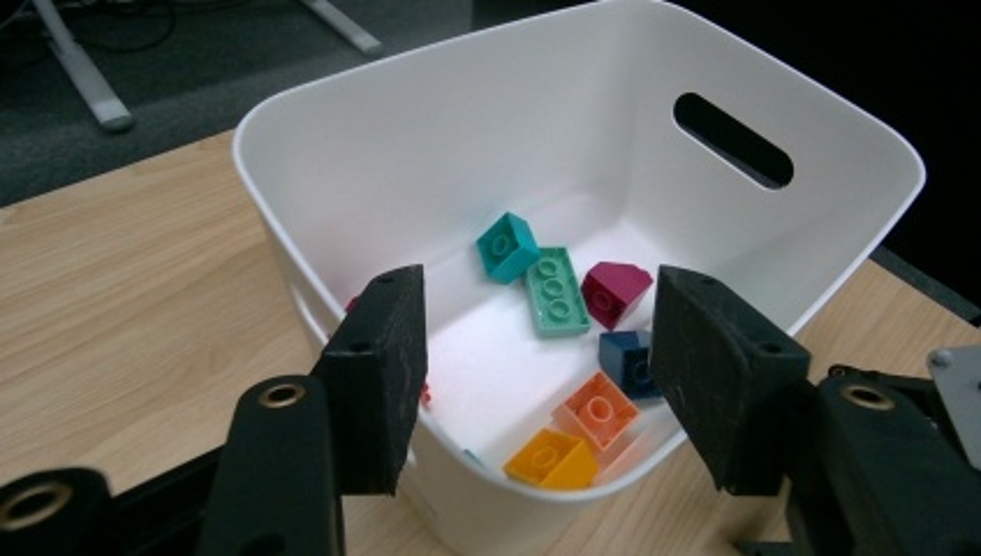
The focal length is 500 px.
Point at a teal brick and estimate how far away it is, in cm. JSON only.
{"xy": [505, 246], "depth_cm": 31.5}
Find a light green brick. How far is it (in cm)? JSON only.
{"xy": [556, 288], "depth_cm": 32.0}
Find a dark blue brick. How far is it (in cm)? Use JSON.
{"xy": [630, 357], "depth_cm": 27.4}
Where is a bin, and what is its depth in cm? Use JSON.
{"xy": [406, 149], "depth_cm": 25.1}
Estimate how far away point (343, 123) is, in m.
0.215
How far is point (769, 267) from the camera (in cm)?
29.9
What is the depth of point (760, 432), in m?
0.071
